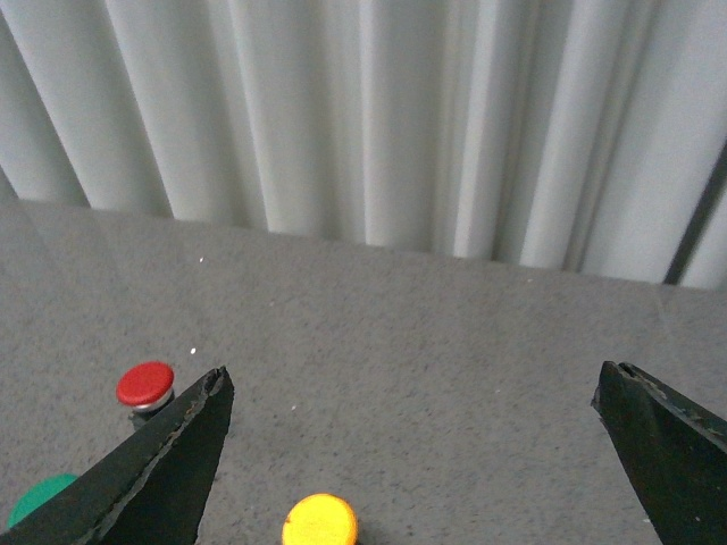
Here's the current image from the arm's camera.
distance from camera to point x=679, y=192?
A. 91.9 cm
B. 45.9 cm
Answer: B
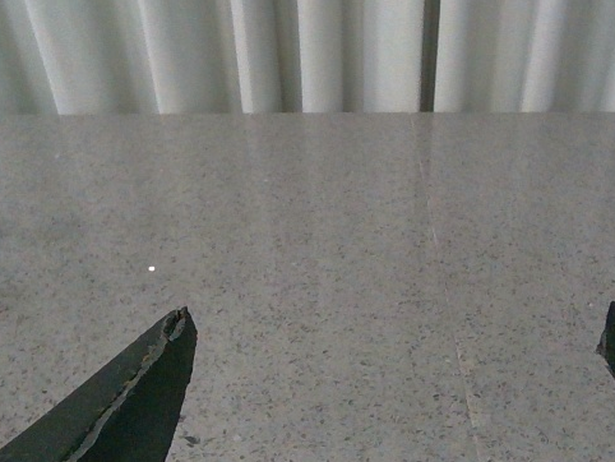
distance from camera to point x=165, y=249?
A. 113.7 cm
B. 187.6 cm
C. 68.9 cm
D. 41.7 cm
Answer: D
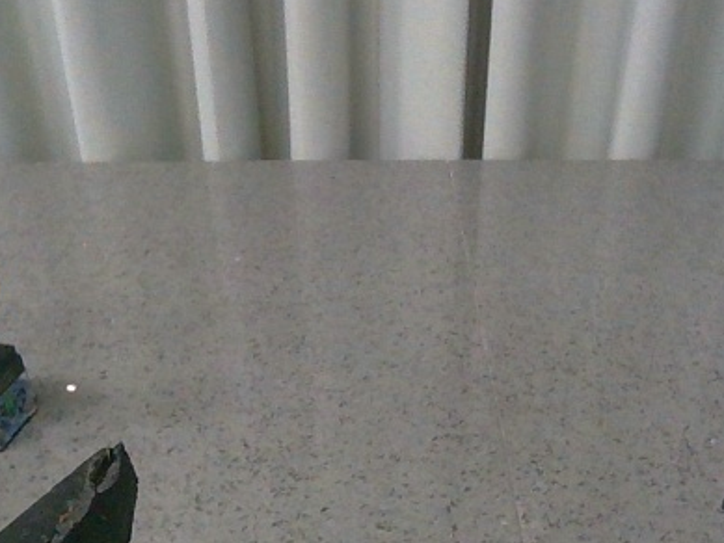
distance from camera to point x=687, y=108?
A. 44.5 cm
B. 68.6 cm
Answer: B
